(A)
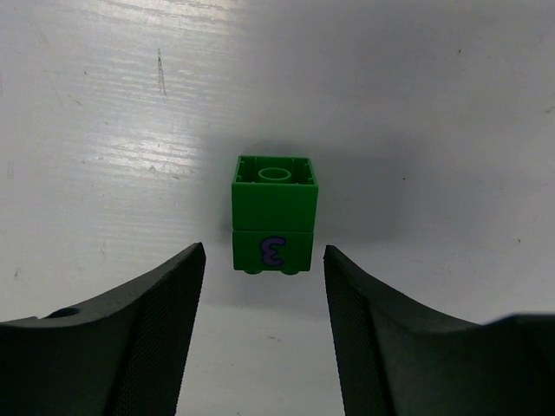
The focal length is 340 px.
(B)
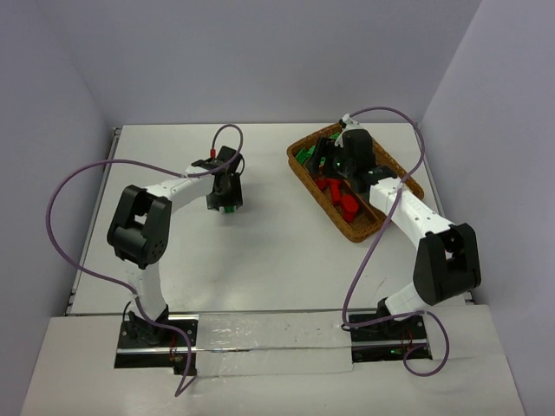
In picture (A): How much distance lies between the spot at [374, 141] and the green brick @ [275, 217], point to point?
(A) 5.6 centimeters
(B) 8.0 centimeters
(A) 5.6 centimeters
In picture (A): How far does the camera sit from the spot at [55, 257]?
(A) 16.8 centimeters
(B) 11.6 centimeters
(A) 16.8 centimeters
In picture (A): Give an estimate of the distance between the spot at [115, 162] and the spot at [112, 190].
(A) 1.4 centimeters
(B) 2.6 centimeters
(A) 1.4 centimeters
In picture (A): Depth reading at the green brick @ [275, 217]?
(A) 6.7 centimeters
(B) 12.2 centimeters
(B) 12.2 centimeters
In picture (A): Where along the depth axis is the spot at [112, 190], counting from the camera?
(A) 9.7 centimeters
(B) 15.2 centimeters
(B) 15.2 centimeters
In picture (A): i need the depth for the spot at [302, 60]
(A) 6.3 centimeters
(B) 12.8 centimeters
(B) 12.8 centimeters
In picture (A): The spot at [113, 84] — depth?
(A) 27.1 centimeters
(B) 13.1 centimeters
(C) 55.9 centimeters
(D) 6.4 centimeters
(B) 13.1 centimeters
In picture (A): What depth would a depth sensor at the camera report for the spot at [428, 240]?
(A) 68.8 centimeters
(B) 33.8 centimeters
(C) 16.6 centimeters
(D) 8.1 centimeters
(C) 16.6 centimeters
